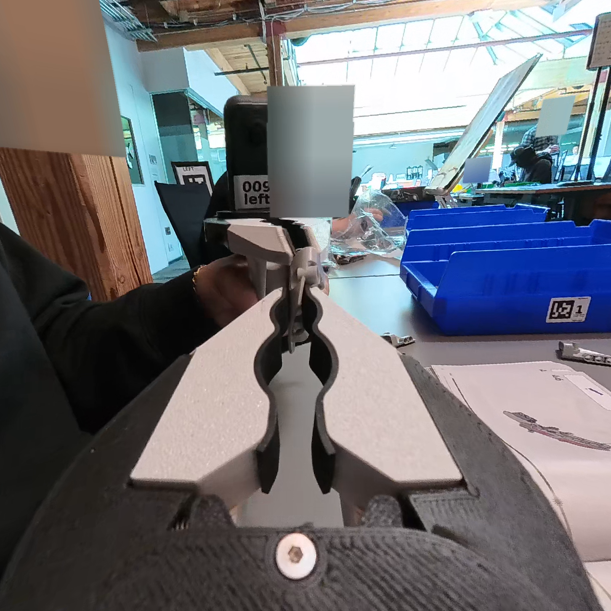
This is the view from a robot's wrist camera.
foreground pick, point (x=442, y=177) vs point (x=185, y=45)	point (x=442, y=177)
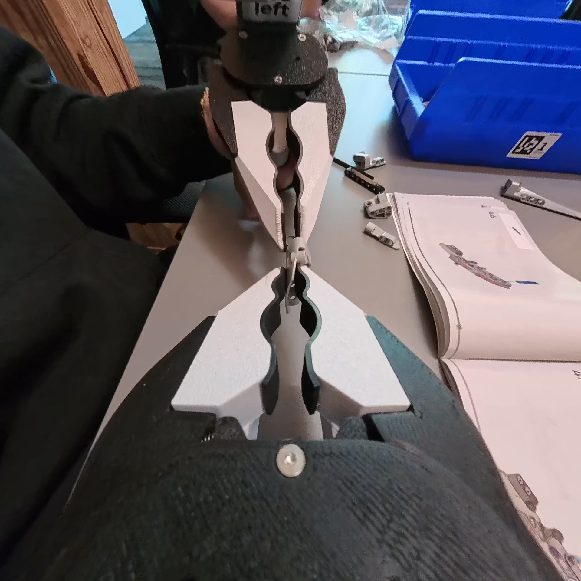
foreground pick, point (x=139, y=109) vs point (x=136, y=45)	point (x=139, y=109)
